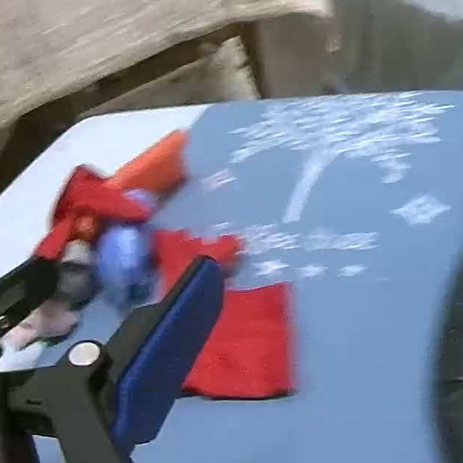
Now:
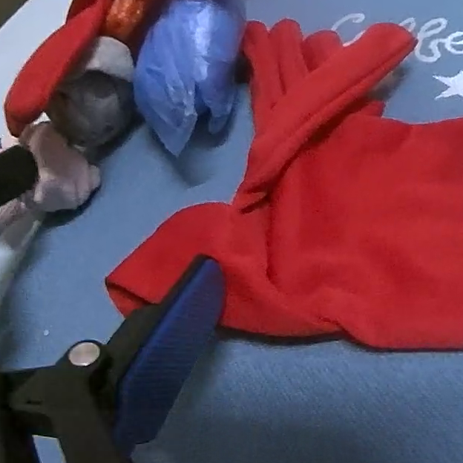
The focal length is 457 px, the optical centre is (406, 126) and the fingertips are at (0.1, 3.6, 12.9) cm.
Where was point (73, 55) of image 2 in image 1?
[57, 251]
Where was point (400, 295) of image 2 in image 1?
[226, 374]
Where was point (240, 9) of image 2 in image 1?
[152, 224]
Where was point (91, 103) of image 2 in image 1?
[69, 279]
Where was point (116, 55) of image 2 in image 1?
[82, 251]
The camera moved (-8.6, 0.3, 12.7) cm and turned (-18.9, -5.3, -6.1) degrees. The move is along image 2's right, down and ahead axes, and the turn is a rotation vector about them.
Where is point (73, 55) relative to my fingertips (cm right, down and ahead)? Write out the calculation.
Match in image 1: (57, 251)
Lens distortion: too large to triangulate
Depth ≈ 13.7 cm
Right of the camera ≈ -12.6 cm
Down from the camera ≈ -2.7 cm
From the fingertips = (right, down, depth) − fingertips = (-12.6, -2.7, 13.7) − (0.1, 3.6, 12.9) = (-12.7, -6.3, 0.8) cm
Between the fingers? no
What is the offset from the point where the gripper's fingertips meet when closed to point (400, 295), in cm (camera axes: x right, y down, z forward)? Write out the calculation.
Match in image 1: (226, 374)
Lens distortion: too large to triangulate
Depth ≈ 11.5 cm
Right of the camera ≈ -0.2 cm
Down from the camera ≈ 4.5 cm
From the fingertips = (right, down, depth) − fingertips = (-0.2, 4.5, 11.5) − (0.1, 3.6, 12.9) = (-0.3, 0.9, -1.4) cm
Between the fingers? yes
